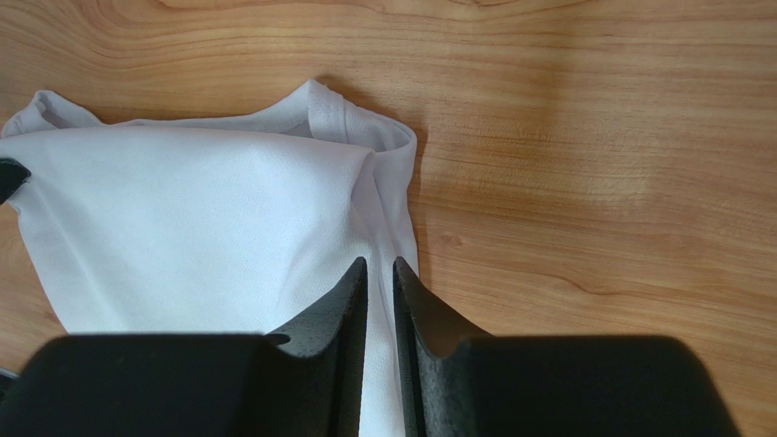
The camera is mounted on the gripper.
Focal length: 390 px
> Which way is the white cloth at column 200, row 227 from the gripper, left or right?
left
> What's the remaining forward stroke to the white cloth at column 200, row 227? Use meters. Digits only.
0.035
